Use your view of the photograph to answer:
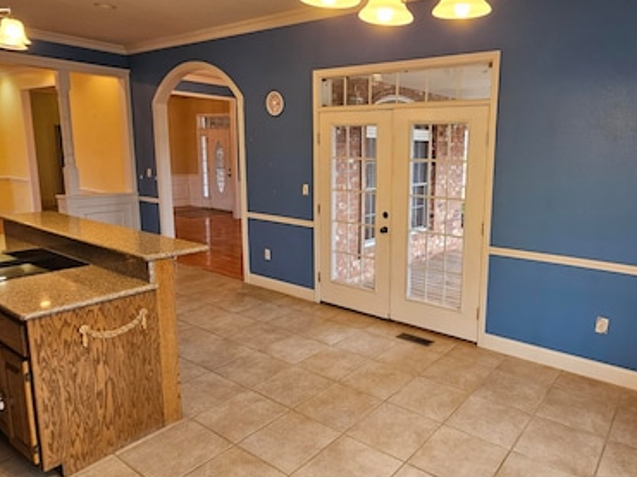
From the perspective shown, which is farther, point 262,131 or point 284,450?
point 262,131

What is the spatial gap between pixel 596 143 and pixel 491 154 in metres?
0.71

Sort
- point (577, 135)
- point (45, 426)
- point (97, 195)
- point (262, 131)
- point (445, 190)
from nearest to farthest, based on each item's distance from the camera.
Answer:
point (45, 426)
point (577, 135)
point (445, 190)
point (262, 131)
point (97, 195)

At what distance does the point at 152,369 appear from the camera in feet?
8.58

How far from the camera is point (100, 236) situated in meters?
3.01

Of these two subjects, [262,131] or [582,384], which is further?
[262,131]

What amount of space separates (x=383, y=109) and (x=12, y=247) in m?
2.88

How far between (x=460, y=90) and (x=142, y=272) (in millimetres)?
2474

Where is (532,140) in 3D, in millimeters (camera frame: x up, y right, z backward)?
(685, 1501, -2911)

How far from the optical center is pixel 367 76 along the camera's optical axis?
387cm

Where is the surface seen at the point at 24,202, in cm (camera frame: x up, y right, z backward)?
(69, -518, -933)

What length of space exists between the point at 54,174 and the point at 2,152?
85 centimetres

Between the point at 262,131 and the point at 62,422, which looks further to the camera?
the point at 262,131

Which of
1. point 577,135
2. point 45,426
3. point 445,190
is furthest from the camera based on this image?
point 445,190

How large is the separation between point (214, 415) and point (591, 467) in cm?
205

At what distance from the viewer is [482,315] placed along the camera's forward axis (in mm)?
3367

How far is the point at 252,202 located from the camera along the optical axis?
202 inches

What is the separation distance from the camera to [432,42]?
3335mm

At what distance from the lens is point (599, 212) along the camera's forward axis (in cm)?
268

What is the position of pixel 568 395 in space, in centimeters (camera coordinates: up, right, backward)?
(-100, 161, -268)

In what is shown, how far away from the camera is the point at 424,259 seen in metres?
3.76

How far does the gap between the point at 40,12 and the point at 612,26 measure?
16.8ft

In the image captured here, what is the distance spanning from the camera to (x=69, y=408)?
2364 millimetres
